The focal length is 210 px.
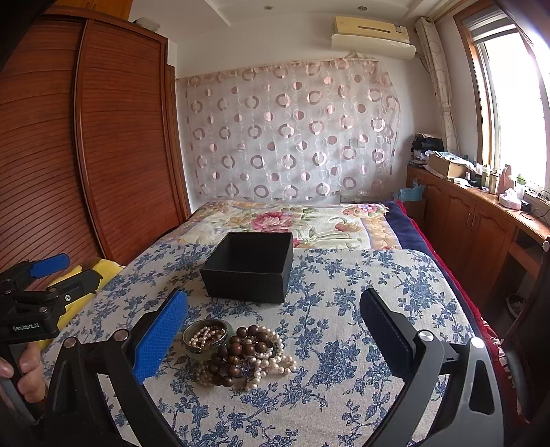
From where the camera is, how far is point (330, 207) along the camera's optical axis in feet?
4.718

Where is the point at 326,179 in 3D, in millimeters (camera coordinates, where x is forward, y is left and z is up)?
(2106, -546, 542)

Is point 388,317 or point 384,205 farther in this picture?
point 384,205

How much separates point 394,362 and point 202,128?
2.459m

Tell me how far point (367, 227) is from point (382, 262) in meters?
0.841

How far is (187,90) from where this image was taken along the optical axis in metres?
1.859

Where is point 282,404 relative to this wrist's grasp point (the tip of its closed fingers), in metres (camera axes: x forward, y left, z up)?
(0.035, -0.008, -0.141)

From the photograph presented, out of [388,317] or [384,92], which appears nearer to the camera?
[388,317]

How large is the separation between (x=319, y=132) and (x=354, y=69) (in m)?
0.812

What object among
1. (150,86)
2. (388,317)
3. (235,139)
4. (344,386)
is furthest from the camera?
(235,139)

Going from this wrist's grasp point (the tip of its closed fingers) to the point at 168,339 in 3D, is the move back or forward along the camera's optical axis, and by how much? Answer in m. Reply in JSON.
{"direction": "back", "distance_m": 0.047}

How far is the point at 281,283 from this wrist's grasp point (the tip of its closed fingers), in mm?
162

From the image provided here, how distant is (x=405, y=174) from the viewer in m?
1.894

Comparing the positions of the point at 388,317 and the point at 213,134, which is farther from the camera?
the point at 213,134

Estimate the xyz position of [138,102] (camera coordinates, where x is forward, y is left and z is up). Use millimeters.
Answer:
(870, 789, 754)

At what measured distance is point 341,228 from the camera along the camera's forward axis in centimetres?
116.2

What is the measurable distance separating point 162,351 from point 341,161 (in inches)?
86.50

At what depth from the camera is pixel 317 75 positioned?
1646 millimetres

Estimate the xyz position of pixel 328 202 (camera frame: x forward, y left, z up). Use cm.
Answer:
(220.6, -57.9, 31.3)

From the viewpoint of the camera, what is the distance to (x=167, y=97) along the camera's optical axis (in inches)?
44.04

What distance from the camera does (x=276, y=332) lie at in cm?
25.9

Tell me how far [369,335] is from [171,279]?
363mm

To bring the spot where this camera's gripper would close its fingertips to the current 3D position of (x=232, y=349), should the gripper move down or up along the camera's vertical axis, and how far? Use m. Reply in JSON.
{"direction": "down", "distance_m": 0.088}

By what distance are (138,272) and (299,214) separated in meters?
1.102

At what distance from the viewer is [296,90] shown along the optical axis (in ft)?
5.759

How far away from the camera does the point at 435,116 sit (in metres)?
1.531

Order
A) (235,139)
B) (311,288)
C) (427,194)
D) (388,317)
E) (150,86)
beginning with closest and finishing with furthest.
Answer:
1. (388,317)
2. (311,288)
3. (150,86)
4. (427,194)
5. (235,139)
